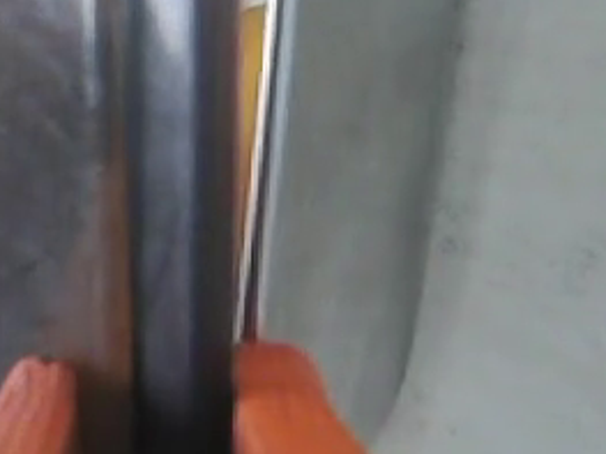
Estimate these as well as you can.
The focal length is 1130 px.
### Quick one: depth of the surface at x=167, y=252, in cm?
10.2cm.

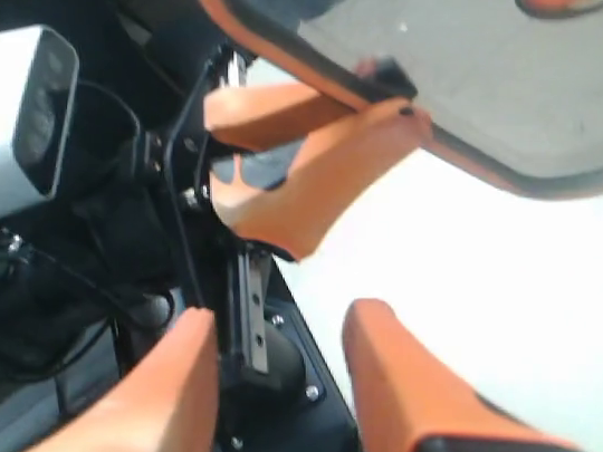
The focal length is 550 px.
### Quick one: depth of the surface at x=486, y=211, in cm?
48.1cm.

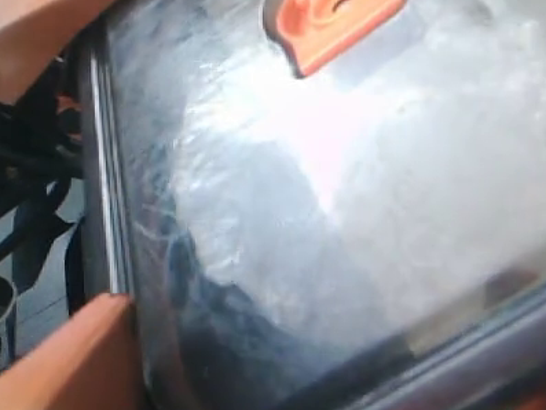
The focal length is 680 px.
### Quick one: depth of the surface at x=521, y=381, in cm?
8.9cm.

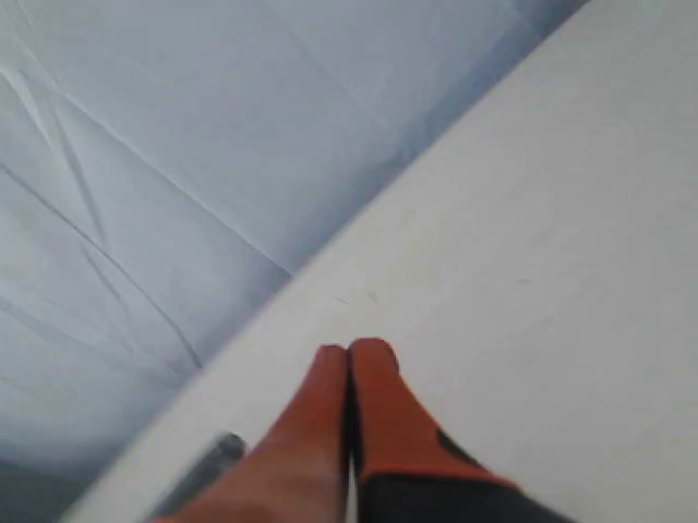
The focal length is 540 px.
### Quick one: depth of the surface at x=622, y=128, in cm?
43.6cm.

